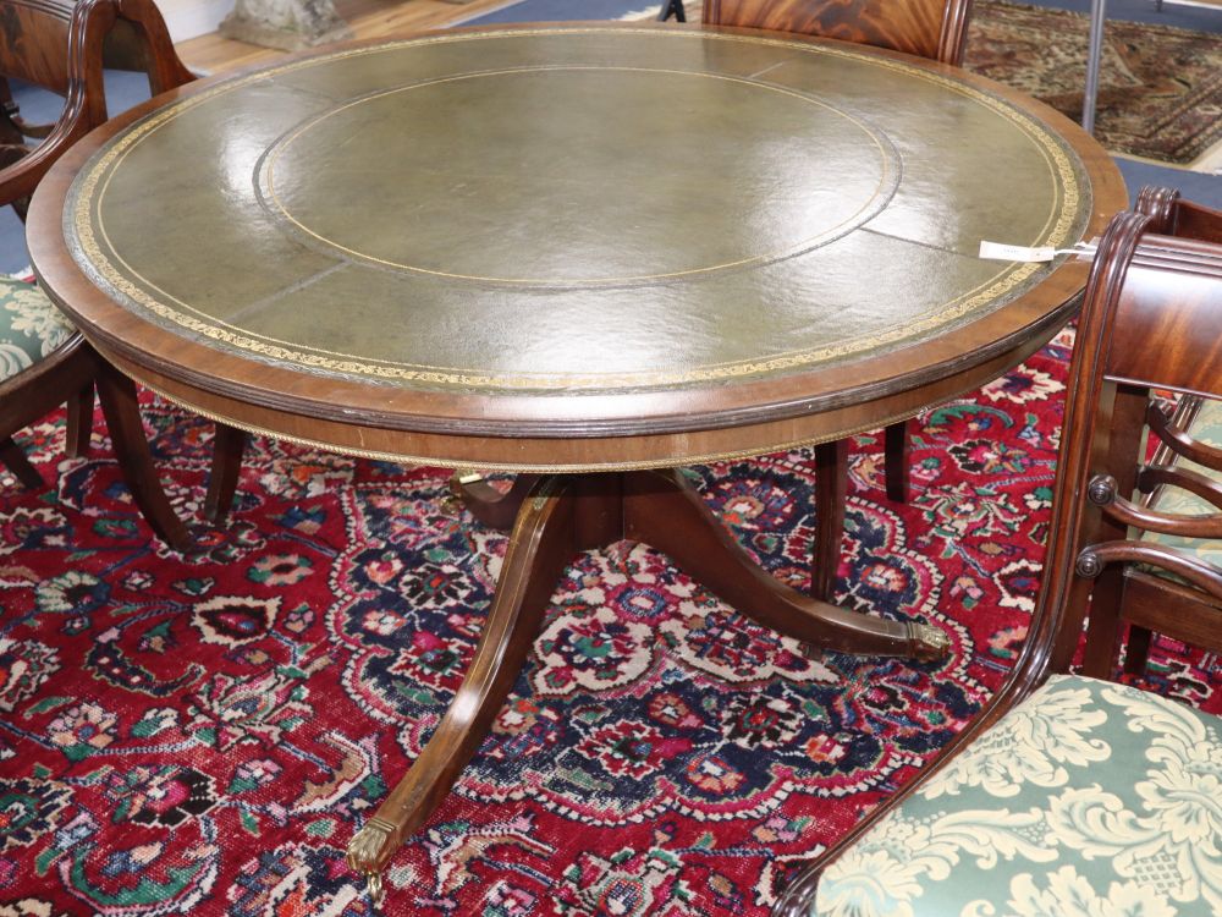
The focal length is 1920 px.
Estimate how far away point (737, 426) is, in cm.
189.3
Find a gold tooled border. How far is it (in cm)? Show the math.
Pixel: (475, 379)
Edges: (72, 247), (1077, 218)
Apparent size = √((1077 − 72)² + (247 − 218)²) = 1005 px
Actual size ≈ 107.0 cm
Depth = focal length × actual size ÷ apparent size = 1920 × 107.0 ÷ 1005 = 204.4 cm
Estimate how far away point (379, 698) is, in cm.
259.4
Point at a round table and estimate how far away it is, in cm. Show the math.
Pixel: (572, 281)
Edges: (51, 289), (1085, 267)
Apparent size = √((1085 − 51)² + (289 − 267)²) = 1034 px
Actual size ≈ 119.1 cm
Depth = focal length × actual size ÷ apparent size = 1920 × 119.1 ÷ 1034 = 221.2 cm
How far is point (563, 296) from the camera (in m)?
2.057
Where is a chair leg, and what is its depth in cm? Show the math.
Pixel: (137, 457)
Edges: (103, 367), (176, 550)
Apparent size = √((176 − 103)² + (550 − 367)²) = 197 px
Actual size ≈ 28.9 cm
Depth = focal length × actual size ÷ apparent size = 1920 × 28.9 ÷ 197 = 281.7 cm
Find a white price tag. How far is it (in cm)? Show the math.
Pixel: (1030, 252)
Edges: (980, 252), (1094, 252)
Apparent size = 1094 − 980 = 114 px
Actual size ≈ 12.5 cm
Depth = focal length × actual size ÷ apparent size = 1920 × 12.5 ÷ 114 = 210.5 cm
